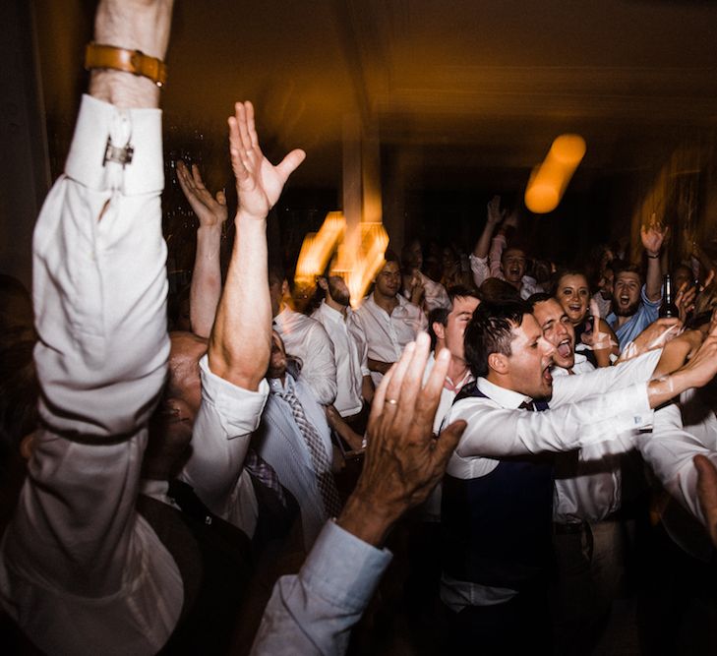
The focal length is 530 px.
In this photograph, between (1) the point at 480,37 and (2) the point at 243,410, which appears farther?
(1) the point at 480,37

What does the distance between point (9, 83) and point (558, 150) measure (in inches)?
408

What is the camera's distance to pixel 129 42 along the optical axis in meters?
0.66

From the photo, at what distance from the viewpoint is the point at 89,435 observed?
0.69 meters

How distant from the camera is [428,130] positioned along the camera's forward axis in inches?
343

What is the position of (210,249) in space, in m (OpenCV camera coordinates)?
(-0.51, -0.27, 1.82)

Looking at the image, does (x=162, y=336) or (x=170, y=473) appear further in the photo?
(x=170, y=473)

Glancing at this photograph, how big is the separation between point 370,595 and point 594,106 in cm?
805

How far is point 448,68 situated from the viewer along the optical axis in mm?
6039

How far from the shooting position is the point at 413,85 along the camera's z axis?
260 inches

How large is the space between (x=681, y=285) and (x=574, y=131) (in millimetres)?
5155

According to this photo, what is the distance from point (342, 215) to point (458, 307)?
584cm

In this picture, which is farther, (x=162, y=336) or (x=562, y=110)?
(x=562, y=110)

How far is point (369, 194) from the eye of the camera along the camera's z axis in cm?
795

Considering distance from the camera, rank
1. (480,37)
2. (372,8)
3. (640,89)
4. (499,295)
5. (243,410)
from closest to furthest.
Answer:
1. (243,410)
2. (499,295)
3. (372,8)
4. (480,37)
5. (640,89)

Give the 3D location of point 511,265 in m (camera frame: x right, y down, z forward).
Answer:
(1.62, -0.66, 5.61)

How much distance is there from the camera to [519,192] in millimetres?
14281

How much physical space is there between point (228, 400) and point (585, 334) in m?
3.18

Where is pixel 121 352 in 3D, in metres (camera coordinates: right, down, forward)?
(-0.29, 0.03, 0.65)

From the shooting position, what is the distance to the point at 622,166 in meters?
11.7

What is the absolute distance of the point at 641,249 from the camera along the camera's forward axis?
10.4 metres

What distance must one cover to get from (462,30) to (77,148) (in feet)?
17.1

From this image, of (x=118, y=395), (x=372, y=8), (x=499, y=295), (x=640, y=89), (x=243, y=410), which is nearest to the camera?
(x=118, y=395)
